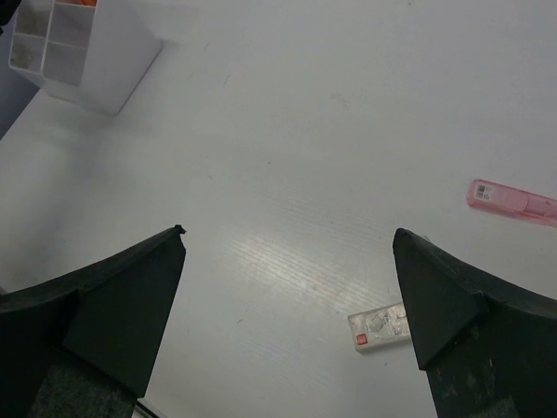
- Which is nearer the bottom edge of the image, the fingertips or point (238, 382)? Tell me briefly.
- Point (238, 382) is nearer the bottom of the image than the fingertips.
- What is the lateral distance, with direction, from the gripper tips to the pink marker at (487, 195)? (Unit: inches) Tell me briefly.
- 6.8 in to the right, approximately.
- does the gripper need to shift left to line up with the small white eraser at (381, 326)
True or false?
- False
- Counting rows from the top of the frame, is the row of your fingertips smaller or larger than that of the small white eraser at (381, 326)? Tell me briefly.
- The row number is smaller for the fingertips.
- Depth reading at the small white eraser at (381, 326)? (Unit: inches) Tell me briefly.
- Roughly 12.3 in from the viewpoint.
